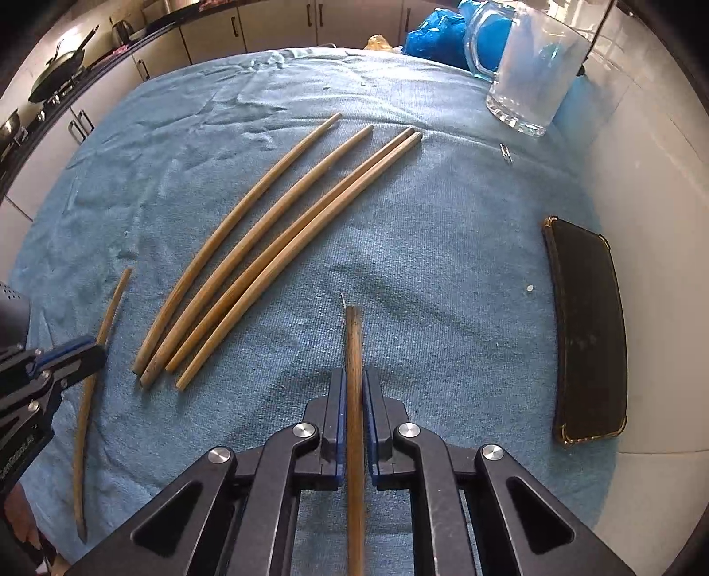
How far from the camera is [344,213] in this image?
15.8 centimetres

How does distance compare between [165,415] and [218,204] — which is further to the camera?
[218,204]

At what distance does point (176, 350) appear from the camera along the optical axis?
0.427 feet

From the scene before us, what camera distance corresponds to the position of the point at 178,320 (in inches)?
5.12

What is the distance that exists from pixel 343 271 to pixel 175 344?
4.08 inches

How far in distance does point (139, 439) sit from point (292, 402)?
0.10 m

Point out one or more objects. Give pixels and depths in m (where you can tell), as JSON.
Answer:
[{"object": "glass mug", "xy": [531, 71]}, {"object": "black phone", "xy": [589, 332]}, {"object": "darker chopstick", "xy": [353, 349], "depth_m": 0.132}]

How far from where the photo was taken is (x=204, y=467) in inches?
2.30

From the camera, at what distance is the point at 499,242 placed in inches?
6.15

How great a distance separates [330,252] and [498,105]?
265mm

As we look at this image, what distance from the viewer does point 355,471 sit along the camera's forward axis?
111mm

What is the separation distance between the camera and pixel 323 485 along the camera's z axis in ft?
0.21

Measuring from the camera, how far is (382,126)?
18.8 centimetres

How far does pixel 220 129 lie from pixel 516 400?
309 mm

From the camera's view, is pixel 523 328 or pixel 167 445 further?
pixel 523 328

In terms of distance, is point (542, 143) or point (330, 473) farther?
point (542, 143)

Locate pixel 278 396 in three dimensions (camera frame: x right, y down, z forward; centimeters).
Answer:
(-3.4, 4.4, 12.5)

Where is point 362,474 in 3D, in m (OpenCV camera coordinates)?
(0.006, 0.080, 0.111)
